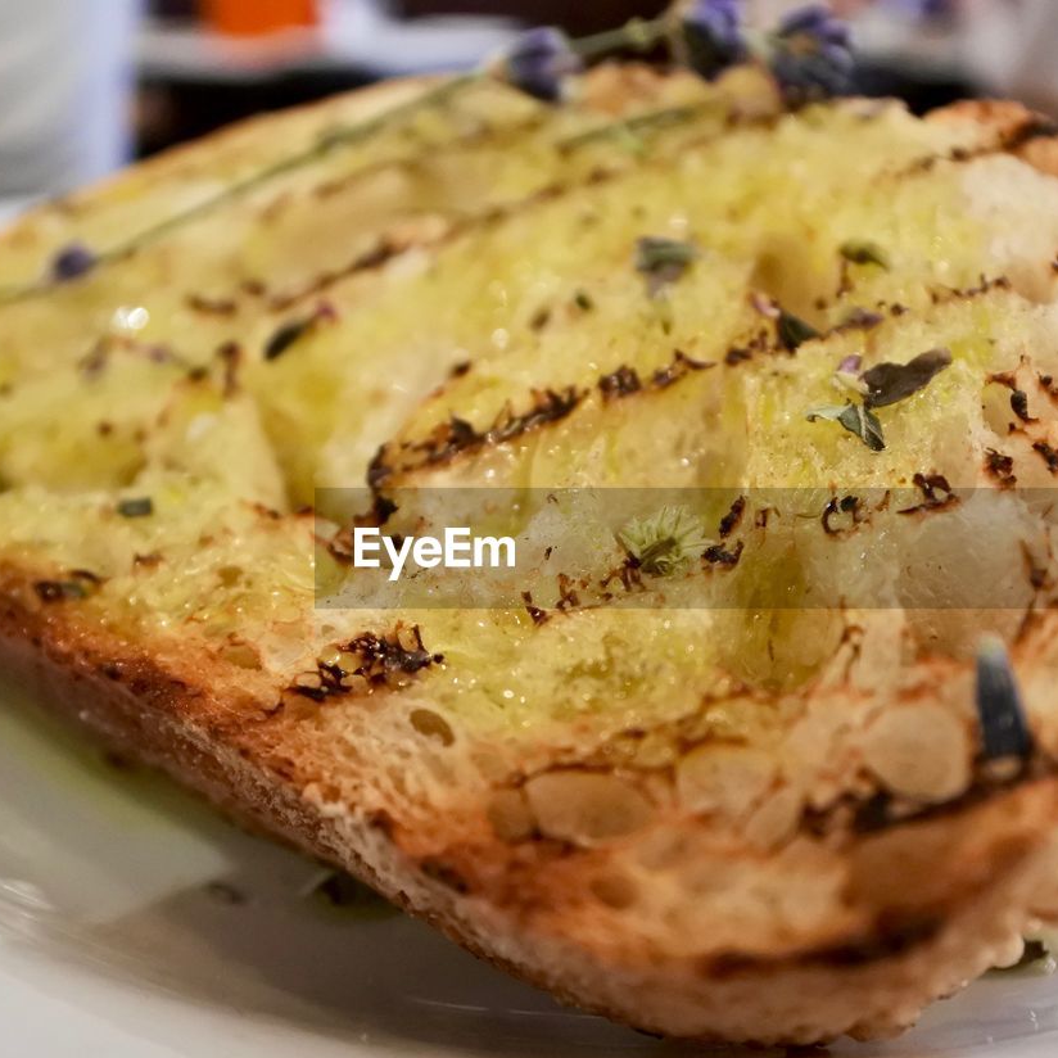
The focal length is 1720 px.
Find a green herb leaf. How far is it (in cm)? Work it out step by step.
Location: (1000, 704)
Endpoints: (988, 637), (1011, 755)
Apparent size = √((1011 - 988)² + (755 - 637)²) = 120 px
Real size ≈ 1.0 cm
Distance = focal length × real size / apparent size = 1720 × 1.0 / 120 = 14.3 cm
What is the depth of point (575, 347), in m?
0.206
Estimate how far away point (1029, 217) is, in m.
0.201
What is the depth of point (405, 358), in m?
0.222
